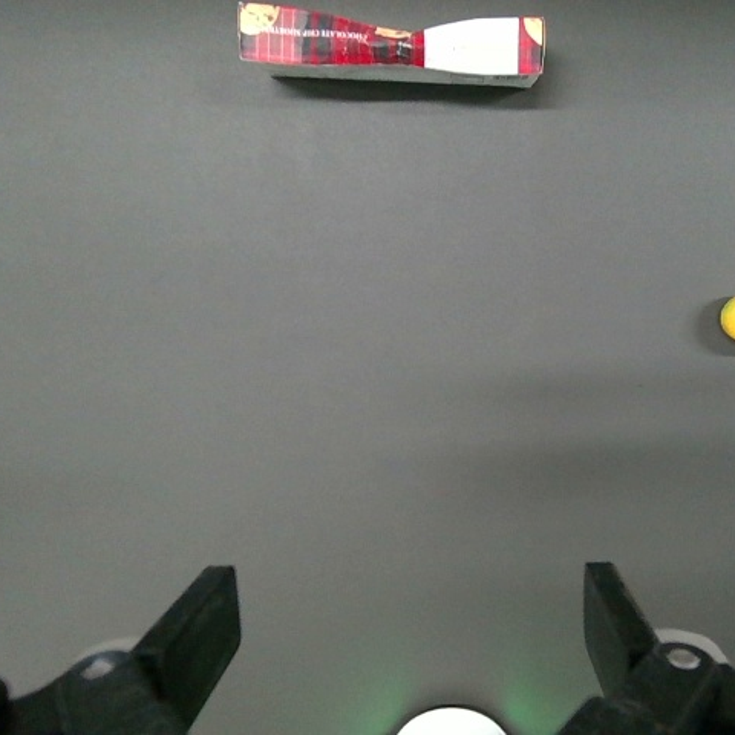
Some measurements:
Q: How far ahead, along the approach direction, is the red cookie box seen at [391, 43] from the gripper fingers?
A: approx. 13.1in
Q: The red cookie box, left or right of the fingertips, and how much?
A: left 1.2in
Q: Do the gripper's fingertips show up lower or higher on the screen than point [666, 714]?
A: higher
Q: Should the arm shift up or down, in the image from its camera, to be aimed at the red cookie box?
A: up
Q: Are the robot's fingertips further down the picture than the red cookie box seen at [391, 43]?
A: yes
